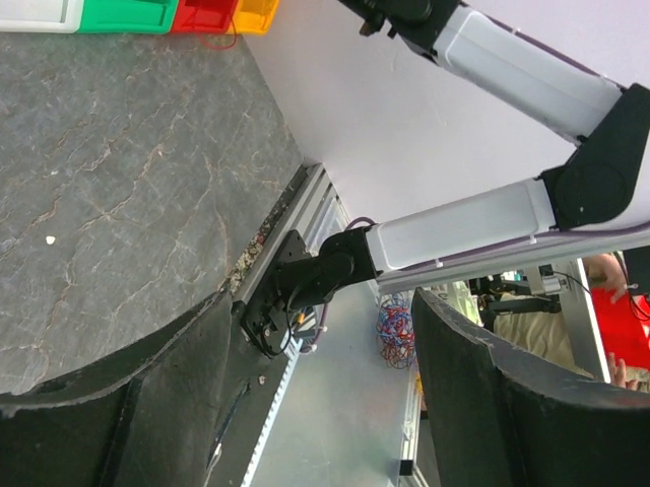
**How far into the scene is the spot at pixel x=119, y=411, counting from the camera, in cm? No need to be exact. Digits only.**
7

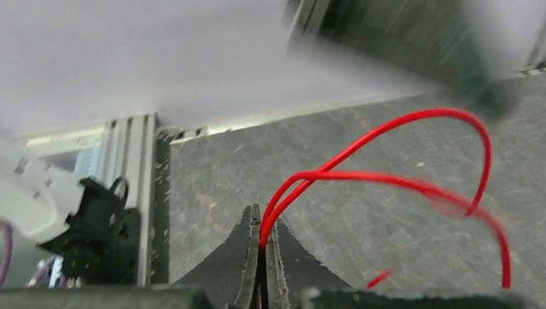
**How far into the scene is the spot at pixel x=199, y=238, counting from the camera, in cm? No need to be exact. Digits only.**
55

